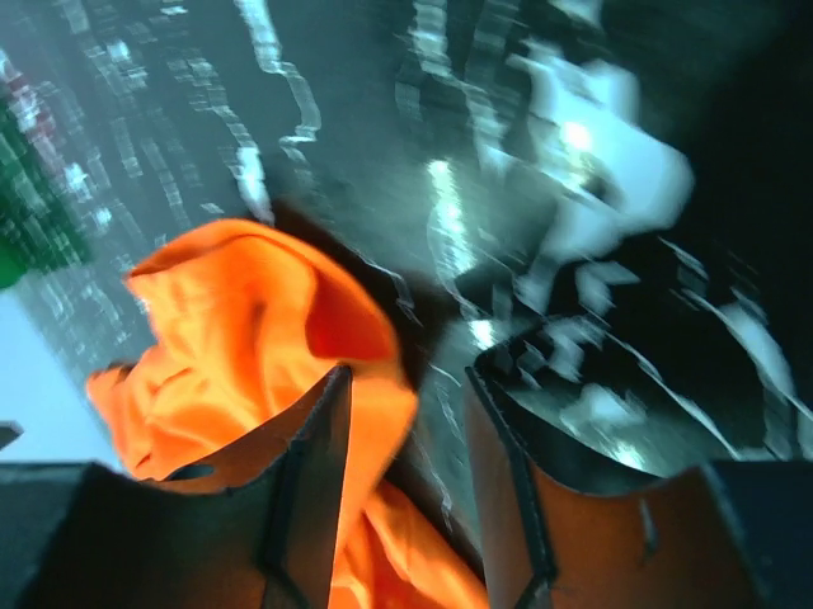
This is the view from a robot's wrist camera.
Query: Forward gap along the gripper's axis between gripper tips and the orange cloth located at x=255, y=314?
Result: ~1.7 in
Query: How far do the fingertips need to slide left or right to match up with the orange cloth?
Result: Left: 2.3 in
